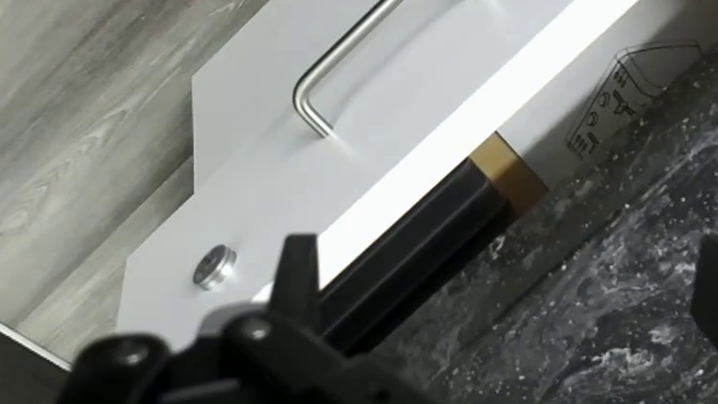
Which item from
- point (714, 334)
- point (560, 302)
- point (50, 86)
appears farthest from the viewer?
point (50, 86)

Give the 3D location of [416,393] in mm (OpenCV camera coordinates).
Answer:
(8, 25, 94)

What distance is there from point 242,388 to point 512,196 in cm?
34.2

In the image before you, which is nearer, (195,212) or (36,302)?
(195,212)

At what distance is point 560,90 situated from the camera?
435 millimetres

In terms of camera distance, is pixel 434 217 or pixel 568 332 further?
pixel 434 217

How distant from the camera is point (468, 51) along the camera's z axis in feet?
1.065

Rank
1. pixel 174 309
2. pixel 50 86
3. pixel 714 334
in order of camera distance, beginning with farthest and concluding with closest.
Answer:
1. pixel 50 86
2. pixel 174 309
3. pixel 714 334

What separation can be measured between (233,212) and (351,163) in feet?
0.310

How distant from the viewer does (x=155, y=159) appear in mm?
1032

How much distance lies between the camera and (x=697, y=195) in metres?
0.266

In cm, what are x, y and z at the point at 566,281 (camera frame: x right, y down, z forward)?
(7.9, 3.0, 26.7)

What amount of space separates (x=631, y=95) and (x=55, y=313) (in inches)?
37.30

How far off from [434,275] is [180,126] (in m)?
0.689

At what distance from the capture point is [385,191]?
0.298 metres

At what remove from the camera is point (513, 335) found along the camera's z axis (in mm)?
272

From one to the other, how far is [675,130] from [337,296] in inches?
8.45

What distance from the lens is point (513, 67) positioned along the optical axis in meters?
0.291

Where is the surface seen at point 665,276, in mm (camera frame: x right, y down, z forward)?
(123, 30, 279)

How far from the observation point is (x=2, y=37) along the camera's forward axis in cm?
92.1

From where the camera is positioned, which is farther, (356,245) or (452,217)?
(452,217)

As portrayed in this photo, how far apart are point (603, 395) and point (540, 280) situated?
70mm

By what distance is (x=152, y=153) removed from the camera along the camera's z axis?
102.6 cm
